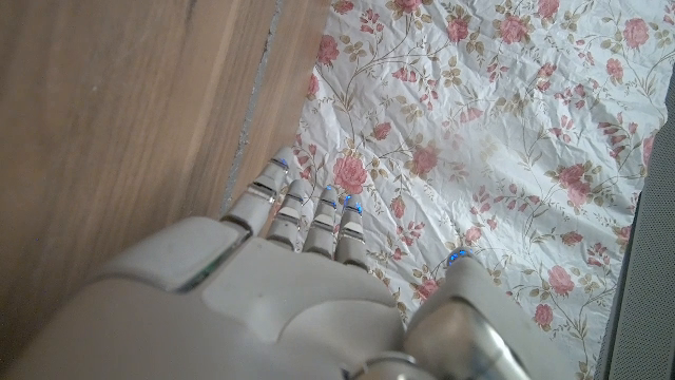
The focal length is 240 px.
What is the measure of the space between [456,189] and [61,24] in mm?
586

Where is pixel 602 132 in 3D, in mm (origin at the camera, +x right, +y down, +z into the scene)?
(590, -138, 534)

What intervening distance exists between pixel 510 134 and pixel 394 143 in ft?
0.884

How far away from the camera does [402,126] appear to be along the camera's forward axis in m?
0.530

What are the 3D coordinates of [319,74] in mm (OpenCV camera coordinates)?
(-51, -259, 533)

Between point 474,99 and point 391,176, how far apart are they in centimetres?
24.7

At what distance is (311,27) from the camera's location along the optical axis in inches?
16.86

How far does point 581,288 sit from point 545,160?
0.285 meters

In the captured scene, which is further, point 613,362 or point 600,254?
point 613,362

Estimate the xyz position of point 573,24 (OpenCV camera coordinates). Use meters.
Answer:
(0.518, -0.359, 0.529)

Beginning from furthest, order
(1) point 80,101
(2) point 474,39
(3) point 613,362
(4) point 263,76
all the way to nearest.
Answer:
(3) point 613,362 > (2) point 474,39 > (4) point 263,76 > (1) point 80,101

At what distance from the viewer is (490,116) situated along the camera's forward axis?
1.772 ft

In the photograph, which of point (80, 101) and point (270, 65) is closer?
point (80, 101)

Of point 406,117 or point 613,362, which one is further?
point 613,362

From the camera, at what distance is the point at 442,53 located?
529mm

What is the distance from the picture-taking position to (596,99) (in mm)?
524

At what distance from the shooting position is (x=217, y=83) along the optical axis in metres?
0.189

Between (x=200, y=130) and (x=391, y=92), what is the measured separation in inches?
17.33

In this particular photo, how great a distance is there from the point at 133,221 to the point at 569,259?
78.6cm

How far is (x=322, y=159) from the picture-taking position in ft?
1.724

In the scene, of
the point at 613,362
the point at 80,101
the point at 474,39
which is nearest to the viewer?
the point at 80,101

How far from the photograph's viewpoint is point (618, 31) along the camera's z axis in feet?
1.767

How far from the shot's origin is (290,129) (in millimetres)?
464
